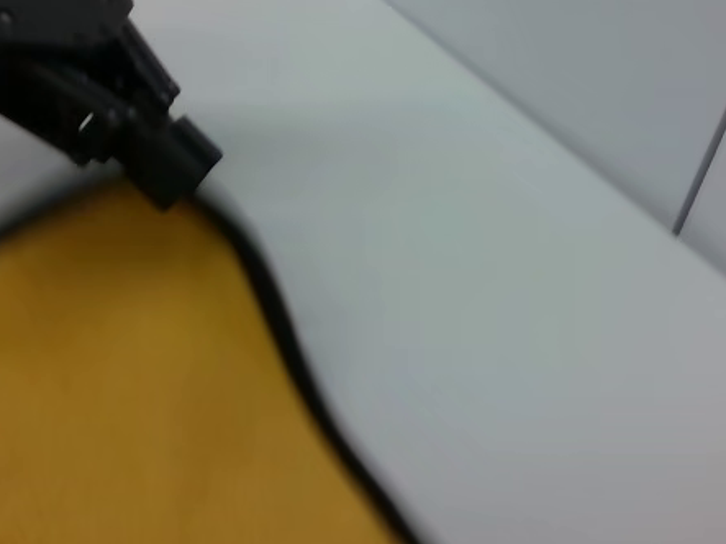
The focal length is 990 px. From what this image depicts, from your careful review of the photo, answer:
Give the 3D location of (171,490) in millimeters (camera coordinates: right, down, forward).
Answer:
(-68, 78, 360)

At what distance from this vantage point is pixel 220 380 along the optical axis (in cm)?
41.0

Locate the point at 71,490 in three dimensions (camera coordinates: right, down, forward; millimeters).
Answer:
(-100, 75, 352)

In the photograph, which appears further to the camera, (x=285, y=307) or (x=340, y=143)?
(x=340, y=143)

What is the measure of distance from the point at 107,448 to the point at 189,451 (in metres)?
0.029

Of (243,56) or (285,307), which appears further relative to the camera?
(243,56)

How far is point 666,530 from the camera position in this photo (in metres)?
0.390

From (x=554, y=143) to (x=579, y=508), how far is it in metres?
0.333

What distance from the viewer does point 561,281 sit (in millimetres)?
526

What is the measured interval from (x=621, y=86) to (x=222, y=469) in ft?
1.249

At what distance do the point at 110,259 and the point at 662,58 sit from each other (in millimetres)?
345

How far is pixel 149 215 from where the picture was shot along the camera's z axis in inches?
19.40

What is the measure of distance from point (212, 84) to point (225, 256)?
18.8 cm

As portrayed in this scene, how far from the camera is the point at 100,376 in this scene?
1.308 ft

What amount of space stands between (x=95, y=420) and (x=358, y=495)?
0.335ft

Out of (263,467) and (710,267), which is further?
(710,267)

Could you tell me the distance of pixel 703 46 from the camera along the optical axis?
0.562 m

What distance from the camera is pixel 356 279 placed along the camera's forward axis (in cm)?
48.9

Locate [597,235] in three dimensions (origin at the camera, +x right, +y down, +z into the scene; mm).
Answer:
(137, -22, 577)

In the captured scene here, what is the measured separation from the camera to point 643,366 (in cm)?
47.6

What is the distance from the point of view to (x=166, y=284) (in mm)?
454
